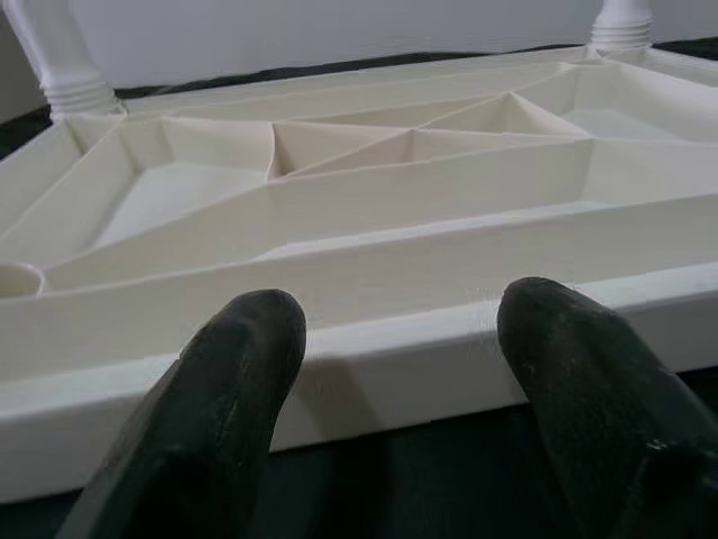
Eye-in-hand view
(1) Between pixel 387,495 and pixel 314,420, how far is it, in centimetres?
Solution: It comes to 2.9 centimetres.
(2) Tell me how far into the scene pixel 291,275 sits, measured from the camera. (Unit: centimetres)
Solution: The depth is 14.8 centimetres.
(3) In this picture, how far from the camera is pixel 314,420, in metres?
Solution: Looks like 0.132 metres.
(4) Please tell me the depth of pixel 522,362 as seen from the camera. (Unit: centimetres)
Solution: Roughly 9.2 centimetres from the viewpoint.
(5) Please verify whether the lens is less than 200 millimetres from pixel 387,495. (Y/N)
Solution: Y
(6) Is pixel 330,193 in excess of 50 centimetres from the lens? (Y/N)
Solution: N
